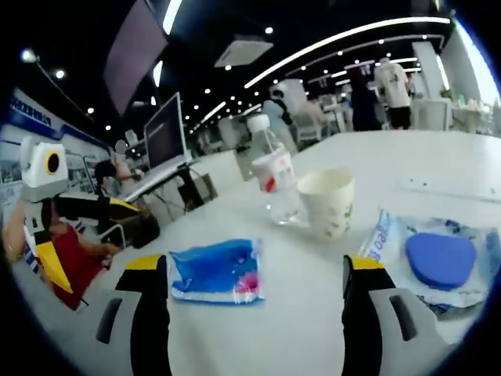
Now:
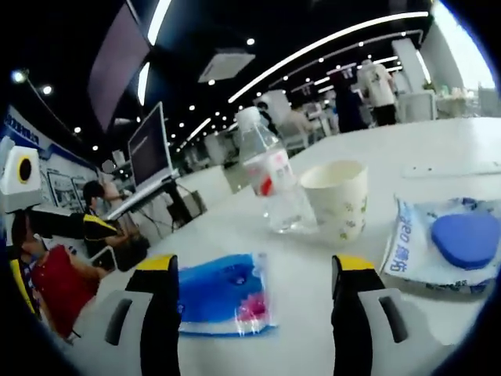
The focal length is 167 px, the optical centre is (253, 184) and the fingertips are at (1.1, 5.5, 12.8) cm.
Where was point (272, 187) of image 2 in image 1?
[274, 186]
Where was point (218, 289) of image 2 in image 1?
[221, 266]
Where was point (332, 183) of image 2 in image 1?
[321, 191]
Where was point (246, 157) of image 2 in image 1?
[255, 155]
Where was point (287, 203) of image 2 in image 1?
[287, 199]
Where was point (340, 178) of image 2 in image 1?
[330, 186]
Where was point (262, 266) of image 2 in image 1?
[259, 250]
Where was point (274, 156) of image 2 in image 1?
[278, 159]
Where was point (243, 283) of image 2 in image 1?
[243, 262]
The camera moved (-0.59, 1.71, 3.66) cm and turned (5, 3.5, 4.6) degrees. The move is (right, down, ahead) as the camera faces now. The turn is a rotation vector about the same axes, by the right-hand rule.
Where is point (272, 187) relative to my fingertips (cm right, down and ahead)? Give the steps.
In image 1: (274, 186)
Lens distortion: small
Corrected for the turn = (274, 186) rotated by (-5, -3.5, -4.6) degrees = (264, 199)
Disparity in y = 199 − 187 = 12 px
Pixels from centre = 199 − 184 = 15 px
Depth = (focal length × move down − pixels from centre × move ahead) ÷ disparity = (167 × 1.71 − 15 × 3.66) ÷ 12 = (285.57 − 54.9) ÷ 12 = 230.67 ÷ 12 = 19.2 cm
Right of the camera = (x − centre x) × depth ÷ focal length = (272 − 253) × 19.2 ÷ 167 = 2.2 cm
Down from the camera = (y − centre y) × depth ÷ focal length = (187 − 184) × 19.2 ÷ 167 = 0.3 cm
Offset = (right, down, depth) − fingertips = (2.2, 0.3, 19.2) − (1.1, 5.5, 12.8) = (1.1, -5.2, 6.4) cm
Between the fingers? no
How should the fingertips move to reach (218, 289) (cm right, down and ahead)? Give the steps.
In image 1: (221, 266)
Lens distortion: too large to triangulate
Depth by eye ≈ 13.6 cm
Right of the camera ≈ -3.5 cm
Down from the camera ≈ 10.2 cm
Offset = (right, down, depth) − fingertips = (-3.5, 10.2, 13.6) − (1.1, 5.5, 12.8) = (-4.6, 4.7, 0.8) cm
Between the fingers? no
